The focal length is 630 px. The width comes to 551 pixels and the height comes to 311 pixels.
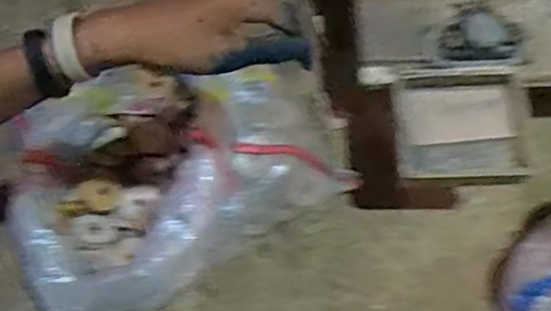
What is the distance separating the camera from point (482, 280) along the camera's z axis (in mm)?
826

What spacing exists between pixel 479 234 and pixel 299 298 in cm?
26.5

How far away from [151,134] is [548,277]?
0.55 m

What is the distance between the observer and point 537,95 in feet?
3.04

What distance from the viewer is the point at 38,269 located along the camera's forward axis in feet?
2.42

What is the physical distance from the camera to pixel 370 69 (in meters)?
0.79

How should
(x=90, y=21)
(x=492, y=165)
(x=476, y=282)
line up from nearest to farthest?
(x=90, y=21)
(x=492, y=165)
(x=476, y=282)

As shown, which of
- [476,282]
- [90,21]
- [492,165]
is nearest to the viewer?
[90,21]

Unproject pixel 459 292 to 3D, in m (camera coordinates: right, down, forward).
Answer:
(0.242, 0.180, 0.820)

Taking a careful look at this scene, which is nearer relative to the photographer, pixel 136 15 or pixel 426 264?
pixel 136 15

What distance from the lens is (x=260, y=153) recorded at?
0.78 m

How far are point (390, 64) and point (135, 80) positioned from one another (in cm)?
34.0

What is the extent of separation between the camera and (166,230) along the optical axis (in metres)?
0.71

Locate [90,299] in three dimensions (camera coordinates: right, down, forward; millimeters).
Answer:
(-210, 163, 704)

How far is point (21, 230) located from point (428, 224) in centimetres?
53.5

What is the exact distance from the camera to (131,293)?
70.0 centimetres

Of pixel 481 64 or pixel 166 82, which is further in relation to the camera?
pixel 166 82

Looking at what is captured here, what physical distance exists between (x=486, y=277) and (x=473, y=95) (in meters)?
0.25

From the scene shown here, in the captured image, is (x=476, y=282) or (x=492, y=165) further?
(x=476, y=282)

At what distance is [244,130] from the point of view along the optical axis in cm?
80.3

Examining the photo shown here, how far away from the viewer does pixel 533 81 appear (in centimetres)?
77.5

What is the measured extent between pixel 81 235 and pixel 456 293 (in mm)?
491

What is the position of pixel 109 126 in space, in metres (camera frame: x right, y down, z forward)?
(-0.230, -0.040, 0.867)
